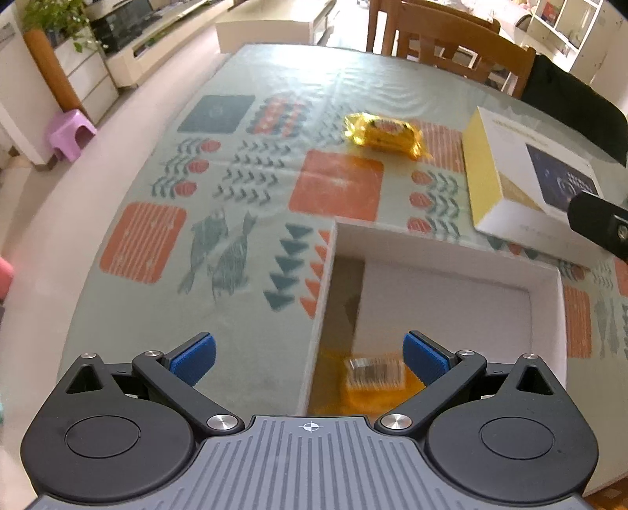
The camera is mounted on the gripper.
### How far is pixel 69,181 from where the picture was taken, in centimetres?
135 cm

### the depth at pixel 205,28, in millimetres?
2098 mm

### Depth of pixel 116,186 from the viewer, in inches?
52 in

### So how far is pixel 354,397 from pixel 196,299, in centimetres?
18 cm

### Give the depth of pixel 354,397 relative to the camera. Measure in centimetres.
21 cm

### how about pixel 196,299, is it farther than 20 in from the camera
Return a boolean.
false

